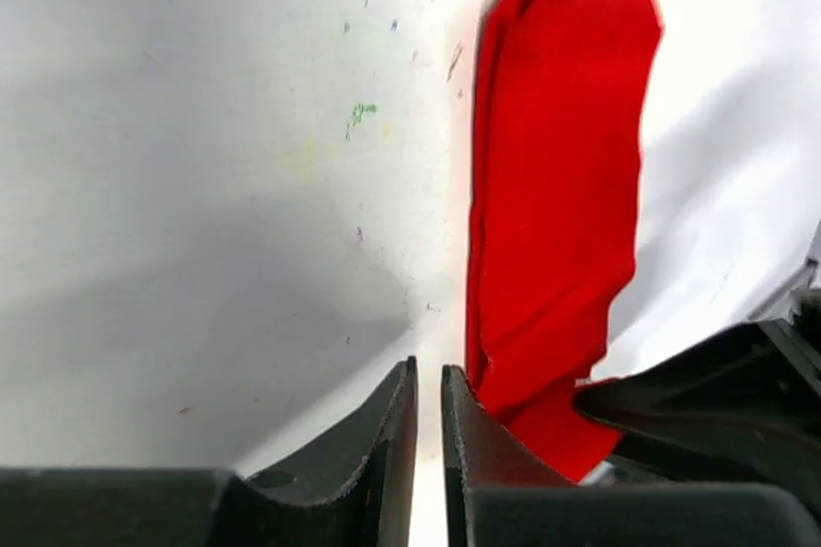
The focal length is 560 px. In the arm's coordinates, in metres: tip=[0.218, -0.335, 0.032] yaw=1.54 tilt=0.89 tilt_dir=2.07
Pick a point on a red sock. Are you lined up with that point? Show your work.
Red sock: at (573, 30)
Where the gripper would land, going straight down: (376, 344)
Gap right in the picture ≈ 0.074 m
Gap up in the picture ≈ 0.082 m
Picture right, in the arm's axes = (cos(yaw), sin(yaw)) = (cos(1.54), sin(1.54)) = (0.031, 1.000)
Picture up, in the arm's axes = (-sin(yaw), cos(yaw)) = (-1.000, 0.031)
Move = gap right * picture right + gap up * picture up = 0.074 * (0.031, 1.000) + 0.082 * (-1.000, 0.031) = (-0.080, 0.077) m
New position = tip + move = (0.218, -0.335) + (-0.080, 0.077) = (0.138, -0.258) m
Distance to move = sqrt((-0.080)^2 + 0.077^2) = 0.111 m
Lined up (within 0.02 m)? 0.111 >= 0.02, so no
